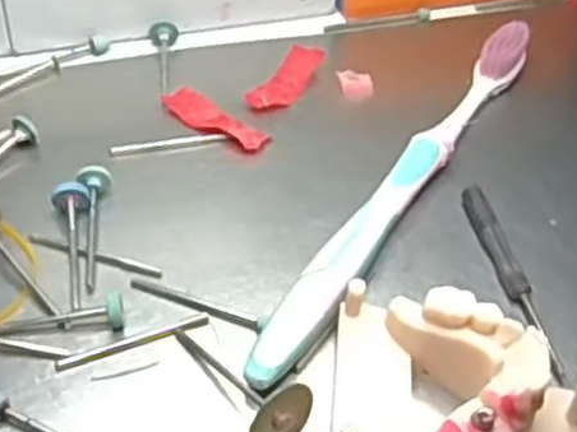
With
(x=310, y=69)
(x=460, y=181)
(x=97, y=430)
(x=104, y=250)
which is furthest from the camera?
(x=310, y=69)

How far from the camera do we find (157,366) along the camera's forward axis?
24.5cm

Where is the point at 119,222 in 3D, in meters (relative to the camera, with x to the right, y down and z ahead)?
(-0.053, 0.002, 0.279)

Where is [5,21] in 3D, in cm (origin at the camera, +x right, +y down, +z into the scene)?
(-10.5, -7.2, 33.1)

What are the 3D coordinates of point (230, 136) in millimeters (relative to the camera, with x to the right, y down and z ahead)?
(-20, -27, 305)

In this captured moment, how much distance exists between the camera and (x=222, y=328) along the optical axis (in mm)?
255

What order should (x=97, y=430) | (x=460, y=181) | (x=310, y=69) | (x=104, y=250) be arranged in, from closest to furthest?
(x=97, y=430)
(x=104, y=250)
(x=460, y=181)
(x=310, y=69)

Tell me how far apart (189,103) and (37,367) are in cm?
11.8

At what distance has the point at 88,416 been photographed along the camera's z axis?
233mm

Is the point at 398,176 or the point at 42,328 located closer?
the point at 42,328

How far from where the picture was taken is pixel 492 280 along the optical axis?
274 mm

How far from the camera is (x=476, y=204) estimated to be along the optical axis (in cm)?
28.9

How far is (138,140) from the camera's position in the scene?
12.11 inches

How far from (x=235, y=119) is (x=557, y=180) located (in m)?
0.113

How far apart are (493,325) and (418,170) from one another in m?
0.074

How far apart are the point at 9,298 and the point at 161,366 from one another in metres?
0.051

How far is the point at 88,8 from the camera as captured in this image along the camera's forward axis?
0.336 meters

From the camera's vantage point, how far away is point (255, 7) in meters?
0.359

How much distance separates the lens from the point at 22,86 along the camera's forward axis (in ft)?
1.081

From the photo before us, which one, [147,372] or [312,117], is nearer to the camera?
[147,372]

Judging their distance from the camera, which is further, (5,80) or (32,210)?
(5,80)

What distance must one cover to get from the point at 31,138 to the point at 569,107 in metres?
0.196

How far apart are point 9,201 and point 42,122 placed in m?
0.040
